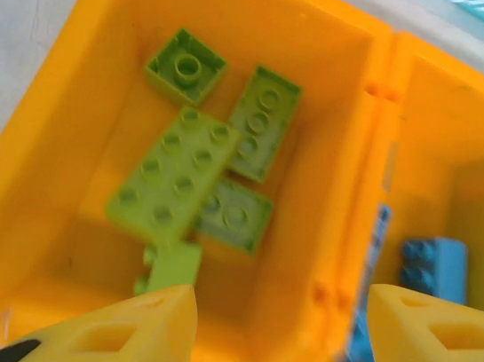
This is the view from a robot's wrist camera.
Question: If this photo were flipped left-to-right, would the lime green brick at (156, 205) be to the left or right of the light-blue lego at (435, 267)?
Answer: Right

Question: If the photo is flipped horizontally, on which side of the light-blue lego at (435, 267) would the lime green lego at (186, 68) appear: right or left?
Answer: Right

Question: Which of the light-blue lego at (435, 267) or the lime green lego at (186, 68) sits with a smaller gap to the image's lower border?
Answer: The light-blue lego

